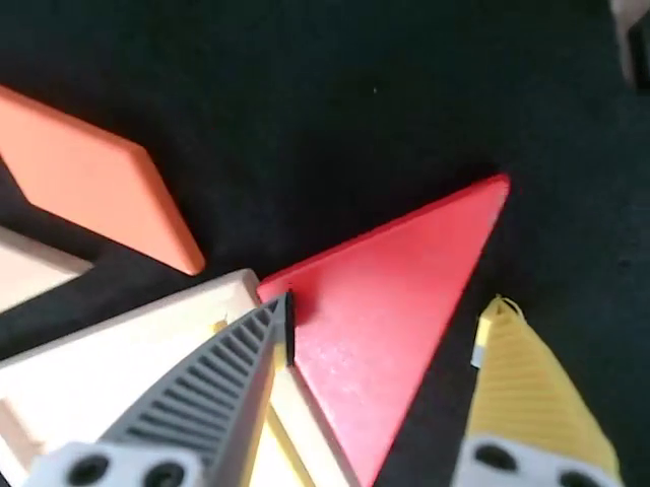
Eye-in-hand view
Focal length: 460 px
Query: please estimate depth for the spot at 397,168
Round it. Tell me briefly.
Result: That's 0.11m.
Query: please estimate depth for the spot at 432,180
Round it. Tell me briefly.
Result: That's 0.11m.
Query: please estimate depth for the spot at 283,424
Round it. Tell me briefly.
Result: That's 0.14m.
